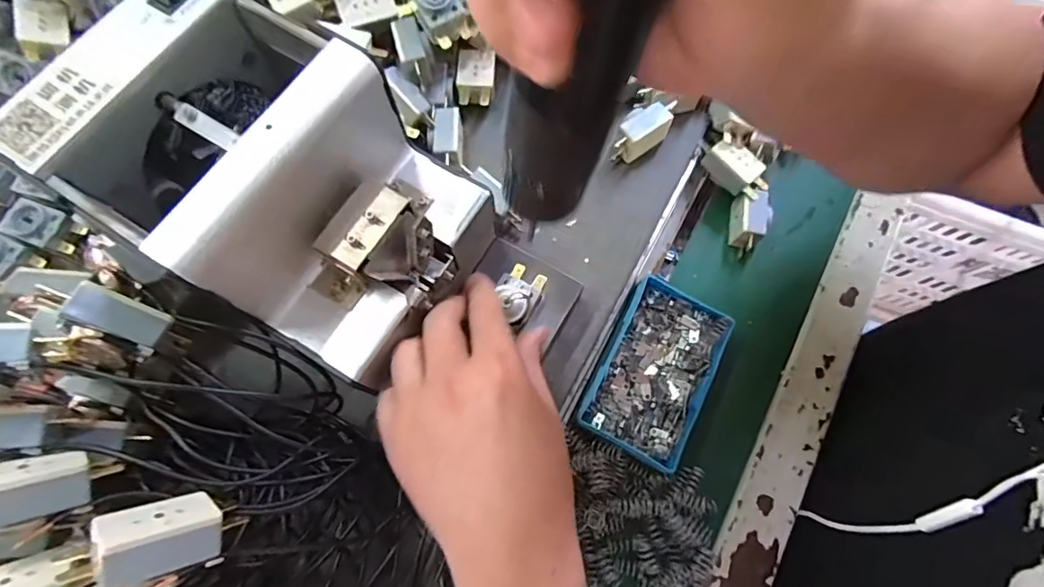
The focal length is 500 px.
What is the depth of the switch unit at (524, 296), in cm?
30.9
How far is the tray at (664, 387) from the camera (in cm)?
34.4
